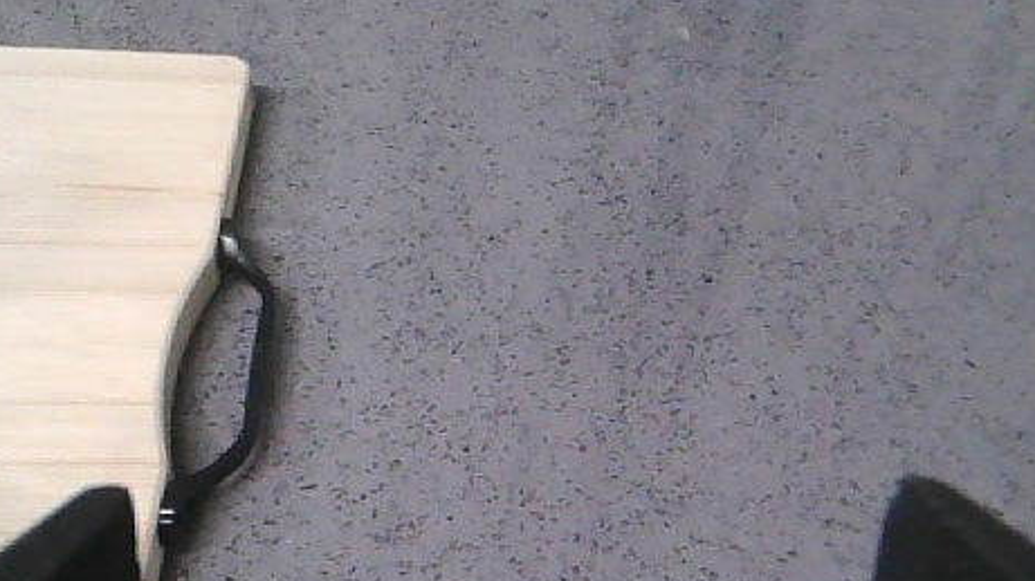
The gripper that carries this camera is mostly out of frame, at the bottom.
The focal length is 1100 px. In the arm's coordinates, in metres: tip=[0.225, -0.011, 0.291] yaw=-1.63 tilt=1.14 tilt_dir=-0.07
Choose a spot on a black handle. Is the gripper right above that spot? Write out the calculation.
Black handle: at (187, 487)
Spot straight below the gripper: below the picture
Offset right in the picture: about -0.087 m
Offset up in the picture: about 0.107 m
Picture right, in the arm's axes = (cos(yaw), sin(yaw)) = (cos(-1.63), sin(-1.63)) = (-0.059, -0.998)
Picture up, in the arm's axes = (-sin(yaw), cos(yaw)) = (0.998, -0.059)
Move = offset right * picture right + offset up * picture up = -0.087 * (-0.059, -0.998) + 0.107 * (0.998, -0.059) = (0.112, 0.081) m
Goal = tip + move = (0.225, -0.011) + (0.112, 0.081) = (0.337, 0.070) m
Distance to move = sqrt(0.112^2 + 0.081^2) = 0.138 m
Lined up (within 0.02 m)? 0.138 >= 0.02, so no
